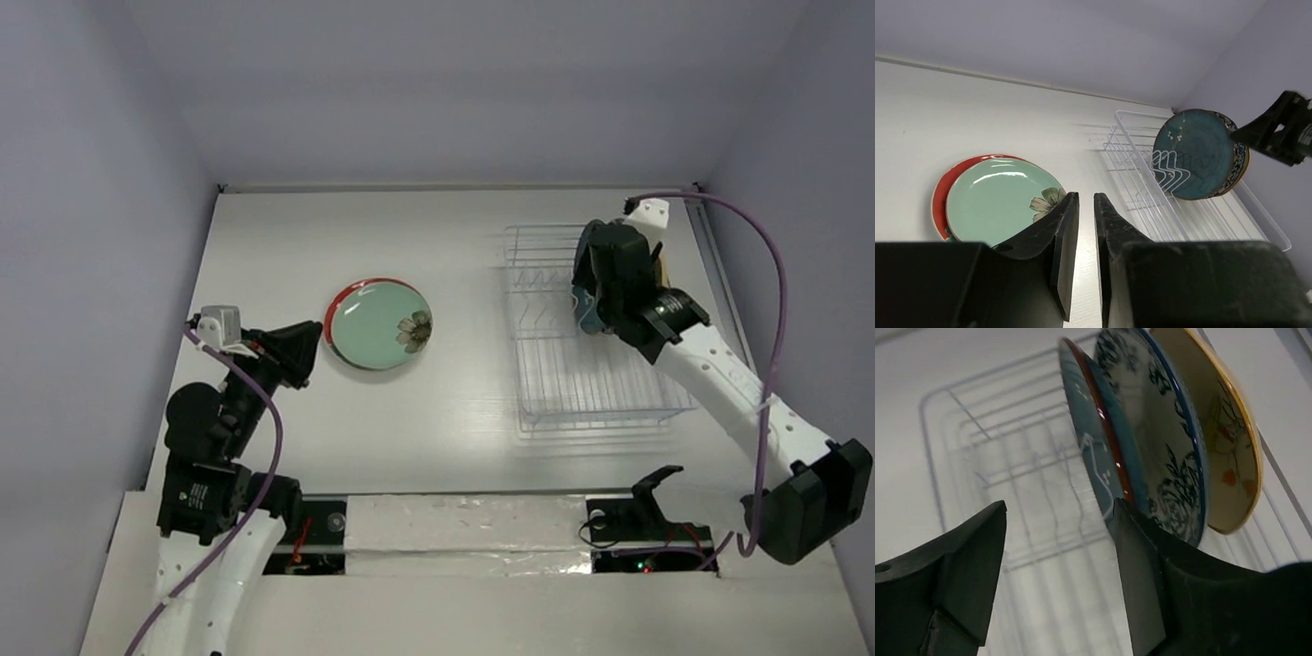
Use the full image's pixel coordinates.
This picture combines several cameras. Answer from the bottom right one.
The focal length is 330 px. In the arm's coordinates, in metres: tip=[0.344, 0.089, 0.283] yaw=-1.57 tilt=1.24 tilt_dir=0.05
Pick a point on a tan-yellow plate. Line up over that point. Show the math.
Tan-yellow plate: at (1221, 434)
Spot straight below the gripper: (1102, 557)
Error right in the image ≈ 0.111 m
Error up in the image ≈ 0.080 m
Image right, in the arm's axes = (cos(yaw), sin(yaw)) = (cos(-1.57), sin(-1.57)) = (0.001, -1.000)
Image up, in the arm's axes = (-sin(yaw), cos(yaw)) = (1.000, 0.001)
Move = error right × image right + error up × image up = 0.111 × (0.001, -1.000) + 0.080 × (1.000, 0.001) = (0.080, -0.111) m
Goal = tip + move = (0.344, 0.089) + (0.080, -0.111) = (0.424, -0.022) m
Distance to move = √(0.080² + (-0.111)²) = 0.137 m
Lined up already (within 0.02 m)? 0.137 ≥ 0.02, so no
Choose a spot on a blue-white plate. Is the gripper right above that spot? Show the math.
Blue-white plate: at (1155, 442)
Spot straight below the gripper: (1102, 557)
Error right in the image ≈ 0.060 m
Error up in the image ≈ 0.082 m
Image right, in the arm's axes = (cos(yaw), sin(yaw)) = (cos(-1.57), sin(-1.57)) = (0.001, -1.000)
Image up, in the arm's axes = (-sin(yaw), cos(yaw)) = (1.000, 0.001)
Move = error right × image right + error up × image up = 0.060 × (0.001, -1.000) + 0.082 × (1.000, 0.001) = (0.082, -0.060) m
Goal = tip + move = (0.344, 0.089) + (0.082, -0.060) = (0.426, 0.029) m
Distance to move = √(0.082² + (-0.060)²) = 0.102 m
Lined up (within 0.02 m)? 0.102 ≥ 0.02, so no
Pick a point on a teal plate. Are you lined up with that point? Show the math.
Teal plate: at (1086, 442)
Spot straight below the gripper: (1102, 557)
Error right in the image ≈ -0.008 m
Error up in the image ≈ 0.118 m
Image right, in the arm's axes = (cos(yaw), sin(yaw)) = (cos(-1.57), sin(-1.57)) = (0.001, -1.000)
Image up, in the arm's axes = (-sin(yaw), cos(yaw)) = (1.000, 0.001)
Move = error right × image right + error up × image up = -0.008 × (0.001, -1.000) + 0.118 × (1.000, 0.001) = (0.118, 0.008) m
Goal = tip + move = (0.344, 0.089) + (0.118, 0.008) = (0.462, 0.097) m
Distance to move = √(0.118² + 0.008²) = 0.118 m
Lined up (within 0.02 m)? 0.118 ≥ 0.02, so no
